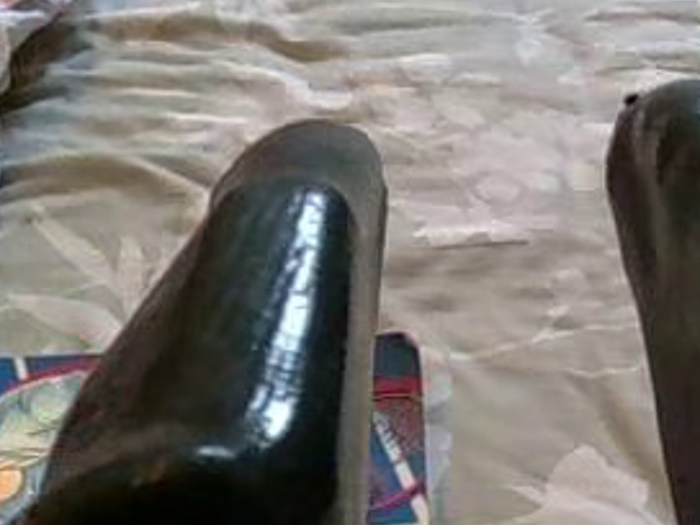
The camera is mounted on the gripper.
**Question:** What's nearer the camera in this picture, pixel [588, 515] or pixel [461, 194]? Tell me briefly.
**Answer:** The nearer one is pixel [588, 515].

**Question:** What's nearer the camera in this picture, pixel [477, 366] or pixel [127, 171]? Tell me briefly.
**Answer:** The nearer one is pixel [477, 366].

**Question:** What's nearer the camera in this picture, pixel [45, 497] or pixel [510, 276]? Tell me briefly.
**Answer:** The nearer one is pixel [45, 497].

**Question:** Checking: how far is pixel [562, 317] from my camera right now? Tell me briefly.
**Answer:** Close to 39.9 cm.

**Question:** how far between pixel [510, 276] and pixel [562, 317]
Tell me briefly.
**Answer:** 2.9 cm

